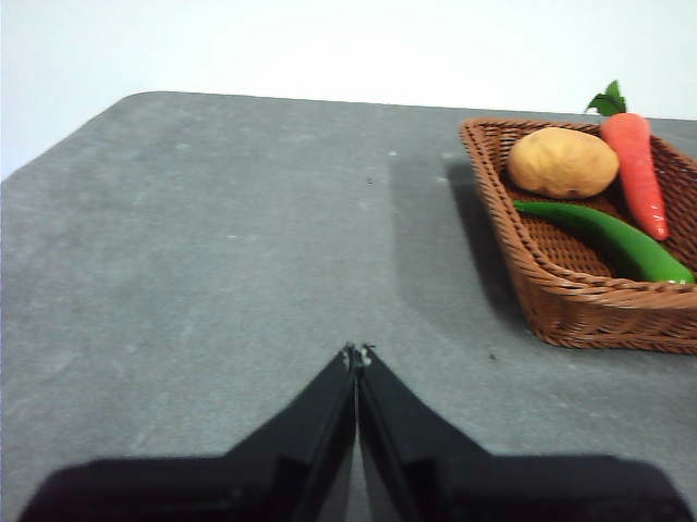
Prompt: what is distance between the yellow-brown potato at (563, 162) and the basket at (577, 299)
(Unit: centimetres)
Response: around 21.5 cm

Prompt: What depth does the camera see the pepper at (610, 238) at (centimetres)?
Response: around 35.8 cm

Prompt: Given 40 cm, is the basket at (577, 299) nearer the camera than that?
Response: yep

